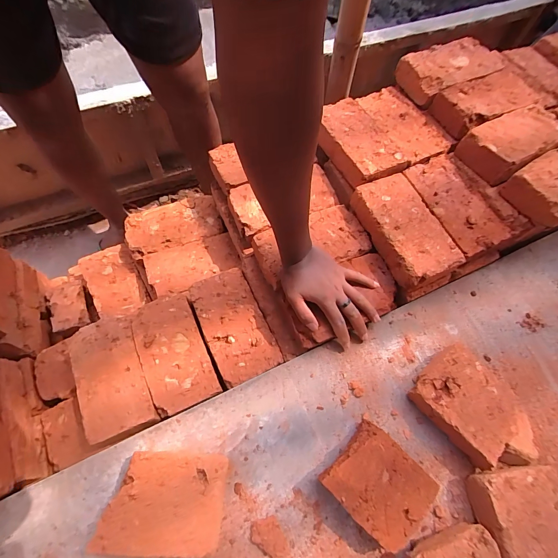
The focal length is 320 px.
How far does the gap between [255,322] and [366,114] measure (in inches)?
17.46

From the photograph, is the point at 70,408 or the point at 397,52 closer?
the point at 70,408

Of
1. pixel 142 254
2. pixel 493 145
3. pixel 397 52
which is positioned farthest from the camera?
pixel 397 52

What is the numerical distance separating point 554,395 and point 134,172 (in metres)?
1.144

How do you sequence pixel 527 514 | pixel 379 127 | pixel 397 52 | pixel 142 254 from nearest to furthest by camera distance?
pixel 527 514 < pixel 379 127 < pixel 142 254 < pixel 397 52

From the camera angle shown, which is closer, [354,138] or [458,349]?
[458,349]

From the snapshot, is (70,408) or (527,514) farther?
(70,408)

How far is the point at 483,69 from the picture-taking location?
591 mm

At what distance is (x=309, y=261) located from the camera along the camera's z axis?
1.638 ft

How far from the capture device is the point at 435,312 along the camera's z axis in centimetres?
55.6

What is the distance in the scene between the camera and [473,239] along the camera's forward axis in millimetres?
518

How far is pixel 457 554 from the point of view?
373 millimetres

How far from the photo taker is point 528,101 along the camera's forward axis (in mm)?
555

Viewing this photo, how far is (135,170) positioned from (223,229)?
0.519m

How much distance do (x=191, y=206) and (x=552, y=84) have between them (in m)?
0.743

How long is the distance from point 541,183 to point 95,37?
63.87 inches

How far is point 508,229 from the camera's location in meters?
0.525

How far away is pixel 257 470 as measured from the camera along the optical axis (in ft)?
1.470

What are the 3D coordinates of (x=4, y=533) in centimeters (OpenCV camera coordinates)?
(-34.8, 32.2, 40.8)

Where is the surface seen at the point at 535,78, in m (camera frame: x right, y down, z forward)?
(0.490, -0.383, 0.616)

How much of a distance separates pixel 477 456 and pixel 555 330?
0.283m

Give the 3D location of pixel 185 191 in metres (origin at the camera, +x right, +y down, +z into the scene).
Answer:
(-0.325, -0.304, 1.118)

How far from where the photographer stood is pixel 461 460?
462 mm
